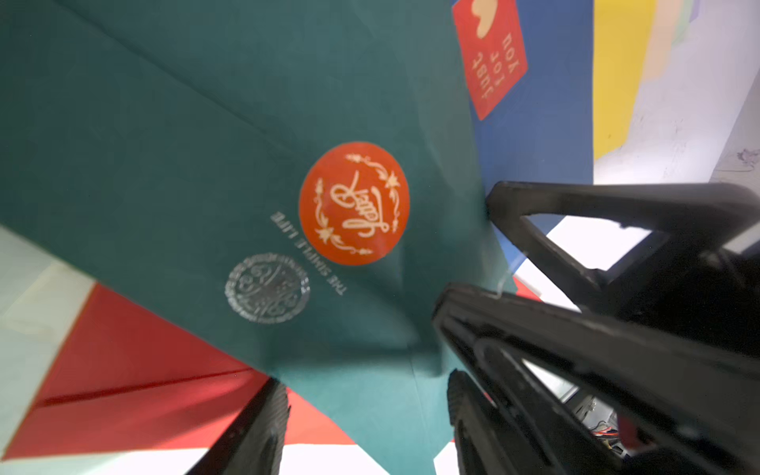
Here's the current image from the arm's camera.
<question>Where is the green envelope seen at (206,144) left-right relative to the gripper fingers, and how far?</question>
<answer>About 40mm to the left, I think.</answer>
